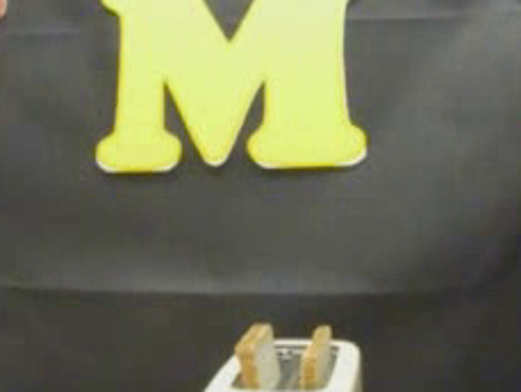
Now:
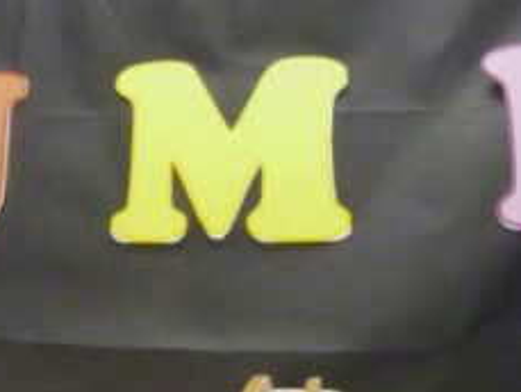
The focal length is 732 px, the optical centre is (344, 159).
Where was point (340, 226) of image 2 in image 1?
[353, 148]
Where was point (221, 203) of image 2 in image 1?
[220, 125]
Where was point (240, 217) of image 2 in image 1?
[240, 140]
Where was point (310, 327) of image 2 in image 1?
[320, 265]
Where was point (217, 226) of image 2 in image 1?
[215, 151]
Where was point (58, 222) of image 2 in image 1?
[38, 151]
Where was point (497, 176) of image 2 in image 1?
out of view
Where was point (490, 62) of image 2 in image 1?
out of view
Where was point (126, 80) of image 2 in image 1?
out of view
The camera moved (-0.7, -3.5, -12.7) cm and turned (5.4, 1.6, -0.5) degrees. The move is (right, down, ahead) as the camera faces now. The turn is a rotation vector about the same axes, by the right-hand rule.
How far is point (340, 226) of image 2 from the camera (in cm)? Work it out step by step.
Match in image 1: (353, 148)
Lens distortion: too large to triangulate
Depth by eye ≈ 104.1 cm
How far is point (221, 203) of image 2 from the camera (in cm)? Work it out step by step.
Match in image 1: (220, 125)
Lens distortion: too large to triangulate
Depth by eye ≈ 105.6 cm
